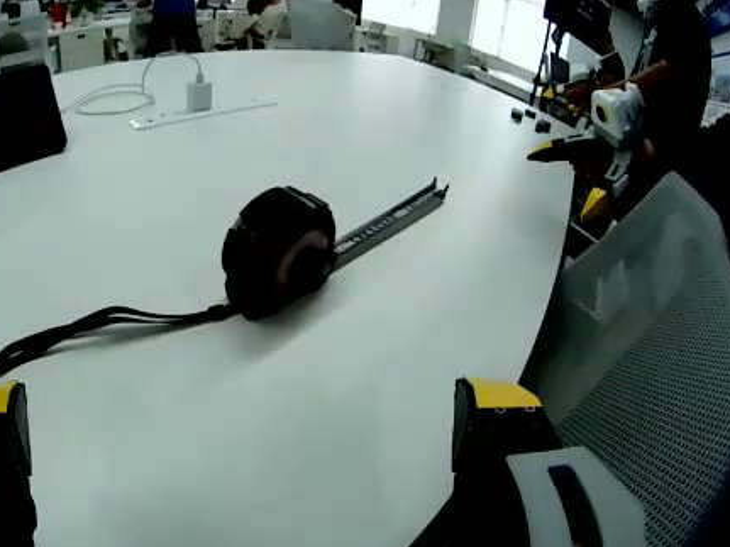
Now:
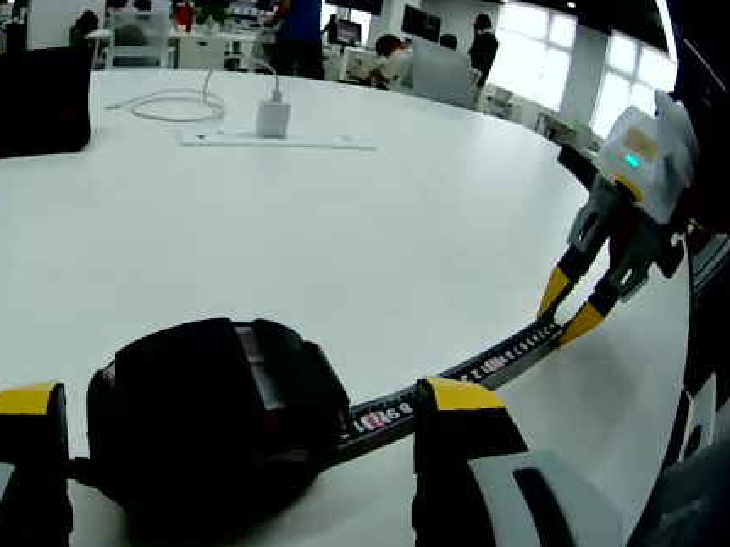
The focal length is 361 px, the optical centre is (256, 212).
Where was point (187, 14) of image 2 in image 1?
[61, 10]
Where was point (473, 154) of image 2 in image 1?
[356, 92]
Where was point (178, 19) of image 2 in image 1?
[53, 17]
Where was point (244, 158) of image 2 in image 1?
[190, 129]
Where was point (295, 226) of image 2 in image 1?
[249, 165]
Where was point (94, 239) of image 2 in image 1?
[125, 203]
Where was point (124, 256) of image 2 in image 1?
[154, 207]
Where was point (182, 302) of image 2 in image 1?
[209, 220]
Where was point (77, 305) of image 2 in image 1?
[145, 241]
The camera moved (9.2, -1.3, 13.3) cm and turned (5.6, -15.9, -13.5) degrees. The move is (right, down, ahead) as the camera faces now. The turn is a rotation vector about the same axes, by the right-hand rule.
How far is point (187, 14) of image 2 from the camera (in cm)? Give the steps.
Match in image 1: (61, 10)
Lens distortion: too large to triangulate
Depth by eye ≈ 342.0 cm
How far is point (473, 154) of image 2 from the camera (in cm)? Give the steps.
Match in image 1: (356, 92)
Lens distortion: too large to triangulate
Depth by eye ≈ 64.1 cm
